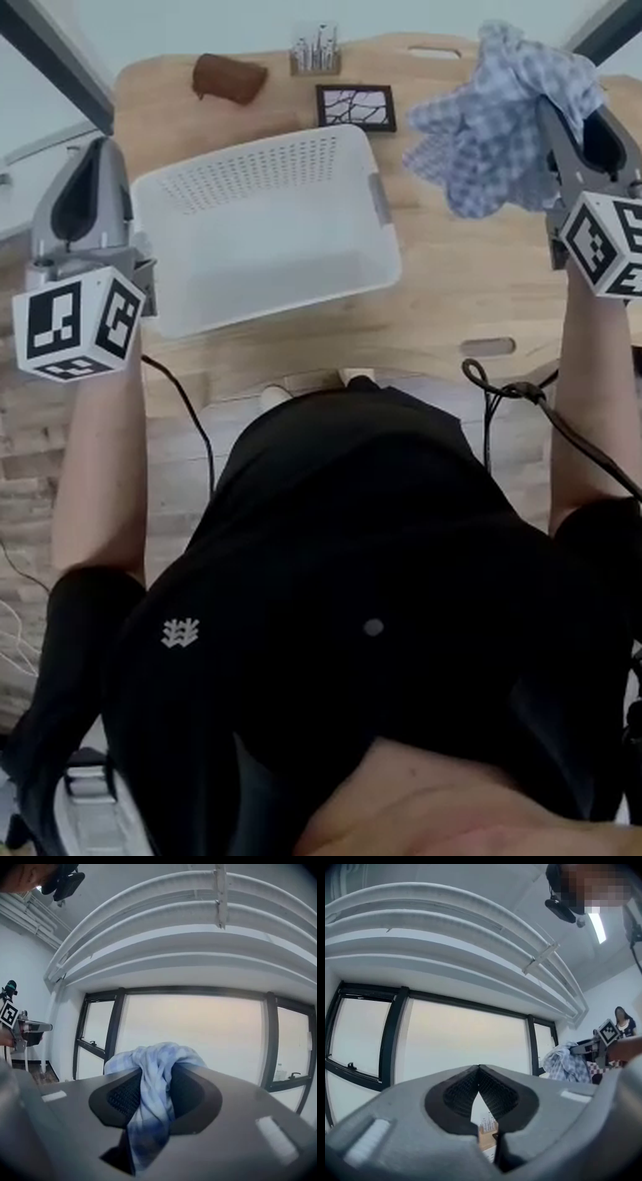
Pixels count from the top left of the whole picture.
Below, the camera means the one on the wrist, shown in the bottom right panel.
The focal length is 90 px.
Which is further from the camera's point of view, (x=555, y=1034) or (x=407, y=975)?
(x=555, y=1034)

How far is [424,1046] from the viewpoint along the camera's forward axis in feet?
2.387

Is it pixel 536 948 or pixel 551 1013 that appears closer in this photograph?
pixel 536 948

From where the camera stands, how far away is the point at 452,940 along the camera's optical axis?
55.0 cm

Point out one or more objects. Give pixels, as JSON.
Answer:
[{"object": "cloth", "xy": [564, 1063]}]

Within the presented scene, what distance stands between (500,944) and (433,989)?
2.209 ft

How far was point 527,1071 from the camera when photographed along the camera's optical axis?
1.170 m

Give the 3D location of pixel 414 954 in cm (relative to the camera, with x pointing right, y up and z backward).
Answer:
(-56.3, 56.4, -55.1)

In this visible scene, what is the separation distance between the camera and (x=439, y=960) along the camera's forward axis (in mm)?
649

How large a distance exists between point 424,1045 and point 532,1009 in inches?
52.72

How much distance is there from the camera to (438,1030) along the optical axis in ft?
2.693

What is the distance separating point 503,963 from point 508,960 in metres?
0.086

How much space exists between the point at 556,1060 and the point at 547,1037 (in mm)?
1574

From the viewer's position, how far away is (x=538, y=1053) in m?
1.310

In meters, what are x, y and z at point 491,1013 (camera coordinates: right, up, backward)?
(0.104, 0.119, -1.148)

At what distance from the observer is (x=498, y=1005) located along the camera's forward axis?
1.097 metres

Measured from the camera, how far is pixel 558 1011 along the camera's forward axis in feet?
4.667
